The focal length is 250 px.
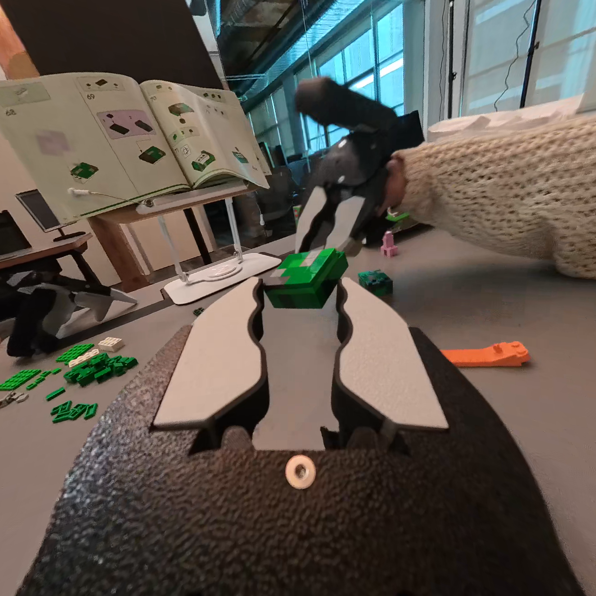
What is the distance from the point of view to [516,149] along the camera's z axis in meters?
0.24

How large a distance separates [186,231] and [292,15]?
3.72m

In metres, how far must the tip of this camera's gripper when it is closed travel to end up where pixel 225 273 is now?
0.40

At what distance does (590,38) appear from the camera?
252.9 centimetres

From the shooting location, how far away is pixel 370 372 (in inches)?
2.97

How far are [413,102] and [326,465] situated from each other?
4.98 m

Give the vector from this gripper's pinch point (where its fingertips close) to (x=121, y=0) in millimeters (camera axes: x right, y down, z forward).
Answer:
(-280, -462, 252)

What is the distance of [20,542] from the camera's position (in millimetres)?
152

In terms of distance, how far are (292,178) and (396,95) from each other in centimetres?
224.8

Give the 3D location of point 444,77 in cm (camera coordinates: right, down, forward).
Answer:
(200.9, -301.1, 341.8)

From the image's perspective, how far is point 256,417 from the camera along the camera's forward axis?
75mm

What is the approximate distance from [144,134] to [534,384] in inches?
21.57

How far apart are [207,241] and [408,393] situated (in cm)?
410.8

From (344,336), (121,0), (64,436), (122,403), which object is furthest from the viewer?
(121,0)

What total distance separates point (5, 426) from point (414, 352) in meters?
0.38

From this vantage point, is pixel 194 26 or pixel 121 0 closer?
pixel 121 0

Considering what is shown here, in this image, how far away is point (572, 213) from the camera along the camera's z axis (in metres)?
0.23

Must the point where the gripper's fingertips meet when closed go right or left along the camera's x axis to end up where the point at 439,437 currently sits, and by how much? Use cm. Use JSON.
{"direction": "right", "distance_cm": 3.3}

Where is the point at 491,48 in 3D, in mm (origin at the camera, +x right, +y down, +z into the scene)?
(2405, -3104, 3108)

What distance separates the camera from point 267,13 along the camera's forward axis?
12.306ft

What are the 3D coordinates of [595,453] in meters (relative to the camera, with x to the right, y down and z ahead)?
(0.158, 0.083, 0.133)

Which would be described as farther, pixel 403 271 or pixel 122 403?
pixel 403 271

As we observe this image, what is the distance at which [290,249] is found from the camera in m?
0.61

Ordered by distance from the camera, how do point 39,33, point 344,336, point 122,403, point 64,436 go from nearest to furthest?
point 122,403 → point 344,336 → point 64,436 → point 39,33

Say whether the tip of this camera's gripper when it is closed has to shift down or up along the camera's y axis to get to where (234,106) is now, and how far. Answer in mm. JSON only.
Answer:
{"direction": "up", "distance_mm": 385}

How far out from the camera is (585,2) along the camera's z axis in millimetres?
2475

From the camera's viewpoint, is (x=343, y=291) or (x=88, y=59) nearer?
(x=343, y=291)
